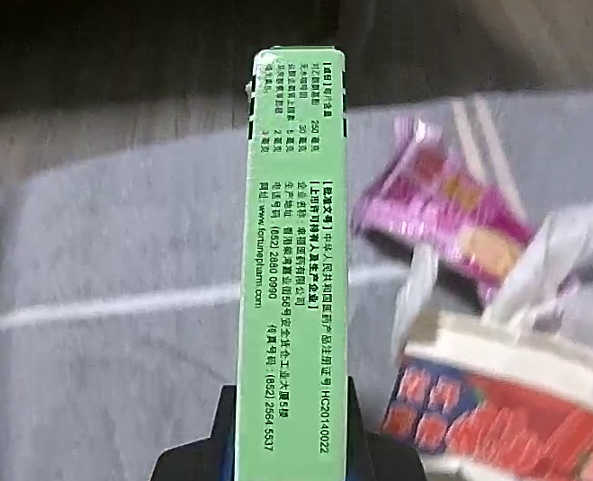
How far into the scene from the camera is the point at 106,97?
66.8cm

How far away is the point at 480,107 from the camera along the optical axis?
1.031 feet

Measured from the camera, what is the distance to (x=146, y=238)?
0.905ft

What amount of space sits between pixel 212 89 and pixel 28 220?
41.9 centimetres

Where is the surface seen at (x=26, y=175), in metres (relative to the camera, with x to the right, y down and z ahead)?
(-0.324, -0.080, 0.608)

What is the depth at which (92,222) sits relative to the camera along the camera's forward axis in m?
0.282

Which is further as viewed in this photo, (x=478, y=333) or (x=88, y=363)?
(x=88, y=363)

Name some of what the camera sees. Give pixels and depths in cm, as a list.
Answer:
- green box [295, 247]: 9.6 cm
- rug [111, 355]: 24.3 cm

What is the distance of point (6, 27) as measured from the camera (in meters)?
0.774

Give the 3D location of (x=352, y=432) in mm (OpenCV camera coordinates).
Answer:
(10, 34, 94)

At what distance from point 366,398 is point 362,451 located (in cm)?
14.8

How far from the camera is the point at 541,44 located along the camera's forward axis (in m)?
0.699

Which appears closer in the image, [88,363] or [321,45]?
[88,363]

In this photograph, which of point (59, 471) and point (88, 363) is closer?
point (59, 471)

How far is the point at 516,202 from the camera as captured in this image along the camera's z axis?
0.919ft

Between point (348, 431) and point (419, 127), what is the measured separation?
0.606 ft

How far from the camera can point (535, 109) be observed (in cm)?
31.3

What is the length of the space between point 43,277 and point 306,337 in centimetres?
21.9
